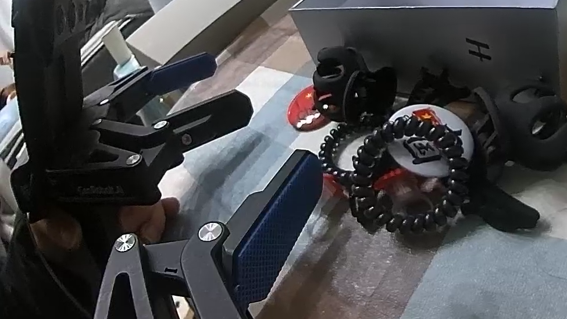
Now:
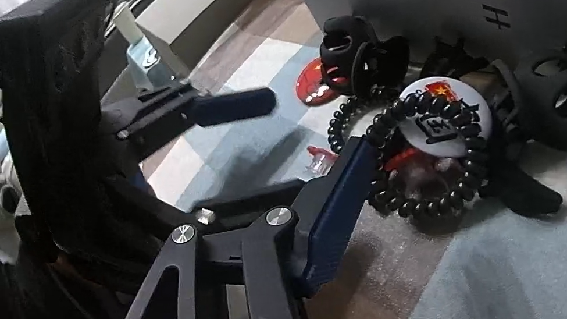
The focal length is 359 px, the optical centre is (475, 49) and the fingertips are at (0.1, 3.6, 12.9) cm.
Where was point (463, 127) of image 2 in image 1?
[447, 148]
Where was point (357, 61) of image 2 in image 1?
[348, 89]
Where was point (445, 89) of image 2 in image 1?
[430, 115]
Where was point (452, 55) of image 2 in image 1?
[437, 85]
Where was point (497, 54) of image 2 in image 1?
[478, 83]
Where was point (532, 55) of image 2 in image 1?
[511, 85]
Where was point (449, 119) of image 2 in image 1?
[434, 141]
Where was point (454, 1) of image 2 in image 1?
[439, 35]
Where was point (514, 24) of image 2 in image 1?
[495, 57]
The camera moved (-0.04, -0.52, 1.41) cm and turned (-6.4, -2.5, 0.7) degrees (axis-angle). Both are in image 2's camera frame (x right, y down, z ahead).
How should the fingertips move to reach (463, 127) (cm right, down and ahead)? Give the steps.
In image 1: (447, 148)
Lens distortion: too large to triangulate
Depth ≈ 14.1 cm
Right of the camera = (x - centre x) × depth / focal length = (463 - 475) × 14.1 / 359 = -0.5 cm
Down from the camera = (y - centre y) × depth / focal length = (127 - 49) × 14.1 / 359 = 3.1 cm
From the fingertips = (right, down, depth) - fingertips = (-0.5, 3.1, 14.1) - (0.1, 3.6, 12.9) = (-0.6, -0.5, 1.2) cm
Would the fingertips close on that exact spot? maybe
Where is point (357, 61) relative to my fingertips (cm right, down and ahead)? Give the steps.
In image 1: (348, 89)
Lens distortion: too large to triangulate
Depth ≈ 17.3 cm
Right of the camera ≈ -5.9 cm
Down from the camera ≈ 0.6 cm
From the fingertips = (right, down, depth) - fingertips = (-5.9, 0.6, 17.3) - (0.1, 3.6, 12.9) = (-6.0, -3.0, 4.4) cm
Would the fingertips close on that exact spot? no
